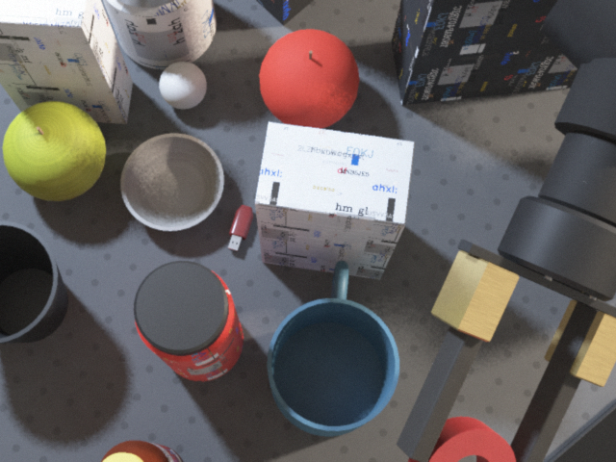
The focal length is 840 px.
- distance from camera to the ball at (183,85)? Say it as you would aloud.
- twenty-seven inches
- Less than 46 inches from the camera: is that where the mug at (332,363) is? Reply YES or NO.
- YES
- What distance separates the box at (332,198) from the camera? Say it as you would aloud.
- twenty-one inches
